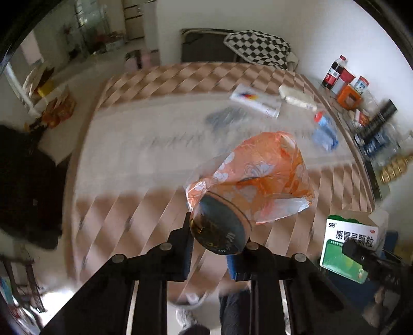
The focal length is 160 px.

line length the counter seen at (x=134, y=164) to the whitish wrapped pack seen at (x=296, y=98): 19.2 inches
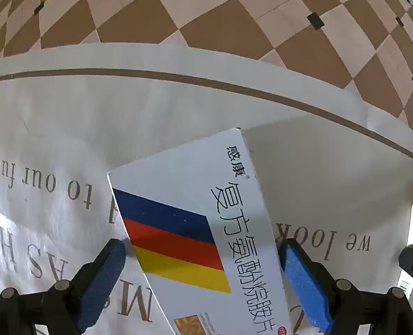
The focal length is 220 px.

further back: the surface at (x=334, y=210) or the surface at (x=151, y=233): the surface at (x=334, y=210)
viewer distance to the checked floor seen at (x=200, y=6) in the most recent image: 4.9 inches
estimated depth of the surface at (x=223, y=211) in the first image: 2.7 inches
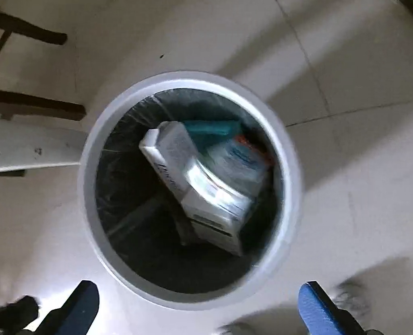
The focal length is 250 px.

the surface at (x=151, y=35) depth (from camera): 20.7 inches
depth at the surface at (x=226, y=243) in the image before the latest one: 4.1 inches
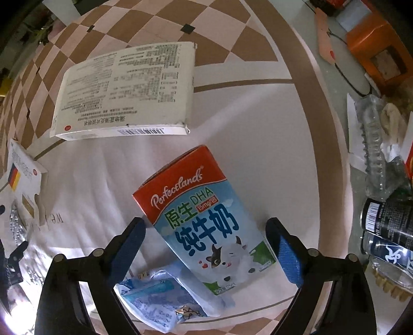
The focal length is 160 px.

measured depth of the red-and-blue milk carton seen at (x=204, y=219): 4.1 inches
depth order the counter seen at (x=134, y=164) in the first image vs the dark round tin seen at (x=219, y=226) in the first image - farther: the counter
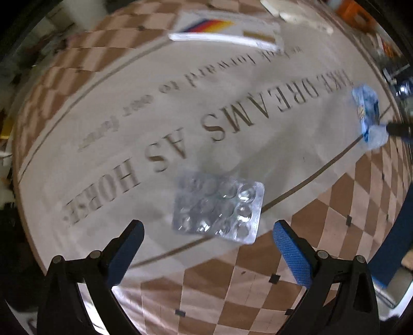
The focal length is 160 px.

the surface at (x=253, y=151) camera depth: 4.9 inches
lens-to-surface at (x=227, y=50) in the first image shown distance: 30.2 inches
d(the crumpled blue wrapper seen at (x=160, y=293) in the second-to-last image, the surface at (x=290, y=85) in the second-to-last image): 10.1 inches
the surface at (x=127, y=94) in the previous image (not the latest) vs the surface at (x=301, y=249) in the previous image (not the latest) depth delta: 1.3 inches
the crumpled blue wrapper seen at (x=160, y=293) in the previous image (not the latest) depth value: 4.6 inches
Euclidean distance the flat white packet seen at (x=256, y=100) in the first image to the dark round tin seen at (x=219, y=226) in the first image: 16.4 inches
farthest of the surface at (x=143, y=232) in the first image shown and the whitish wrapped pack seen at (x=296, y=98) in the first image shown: the whitish wrapped pack seen at (x=296, y=98) in the first image shown
